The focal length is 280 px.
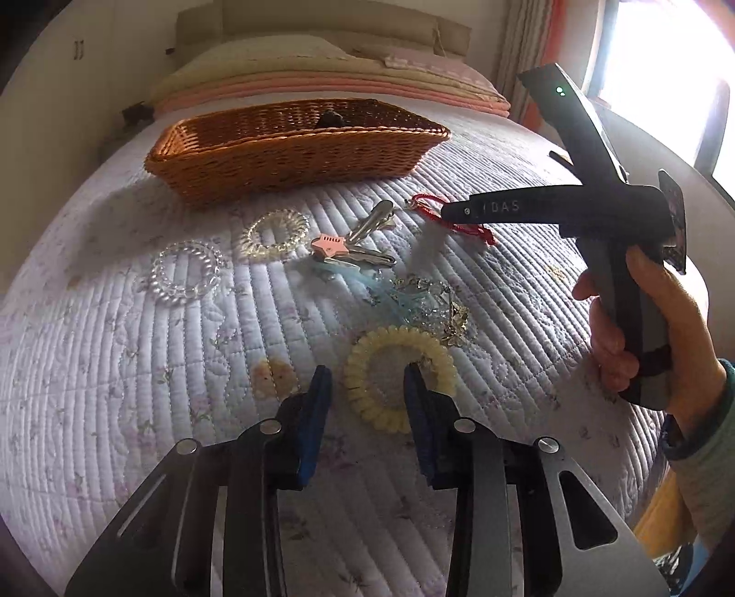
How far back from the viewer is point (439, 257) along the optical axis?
0.196 metres

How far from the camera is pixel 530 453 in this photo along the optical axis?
62mm

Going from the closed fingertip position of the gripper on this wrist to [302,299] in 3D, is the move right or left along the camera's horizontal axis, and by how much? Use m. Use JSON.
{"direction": "left", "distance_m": 0.036}

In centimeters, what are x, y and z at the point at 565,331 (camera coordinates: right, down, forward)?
(14.0, 1.9, 16.3)

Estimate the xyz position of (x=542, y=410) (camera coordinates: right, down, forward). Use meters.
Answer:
(0.094, 0.058, 0.124)

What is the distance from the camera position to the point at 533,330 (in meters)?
0.160

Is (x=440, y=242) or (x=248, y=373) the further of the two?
(x=440, y=242)

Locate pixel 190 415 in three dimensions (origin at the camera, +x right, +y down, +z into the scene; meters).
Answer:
(-0.080, 0.050, 0.103)

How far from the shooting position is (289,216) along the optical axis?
0.209 metres

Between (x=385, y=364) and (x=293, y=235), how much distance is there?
116mm

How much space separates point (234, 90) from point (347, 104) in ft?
2.735

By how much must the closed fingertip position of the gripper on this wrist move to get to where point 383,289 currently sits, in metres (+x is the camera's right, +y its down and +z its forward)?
(0.010, -0.044, 0.038)

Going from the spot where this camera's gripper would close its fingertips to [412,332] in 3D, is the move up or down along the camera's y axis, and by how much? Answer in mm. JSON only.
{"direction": "up", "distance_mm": 20}

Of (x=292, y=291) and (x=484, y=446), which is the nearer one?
(x=484, y=446)

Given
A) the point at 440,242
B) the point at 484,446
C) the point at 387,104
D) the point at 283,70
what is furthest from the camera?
the point at 283,70

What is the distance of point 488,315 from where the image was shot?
0.164 m

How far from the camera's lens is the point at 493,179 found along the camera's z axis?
33.1cm

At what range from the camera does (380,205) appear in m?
0.210

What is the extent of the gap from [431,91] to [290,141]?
1.261 metres

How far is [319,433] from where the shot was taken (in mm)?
82

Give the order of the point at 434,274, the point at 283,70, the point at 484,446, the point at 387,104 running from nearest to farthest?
the point at 484,446 → the point at 434,274 → the point at 387,104 → the point at 283,70

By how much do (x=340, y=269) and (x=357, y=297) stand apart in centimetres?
2.5

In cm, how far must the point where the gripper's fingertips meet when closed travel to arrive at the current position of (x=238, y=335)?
6.9

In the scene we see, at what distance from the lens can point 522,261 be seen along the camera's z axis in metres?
0.207

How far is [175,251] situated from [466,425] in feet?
0.685

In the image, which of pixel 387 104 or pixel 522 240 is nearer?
pixel 522 240

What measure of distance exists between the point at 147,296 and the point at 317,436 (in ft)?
0.486
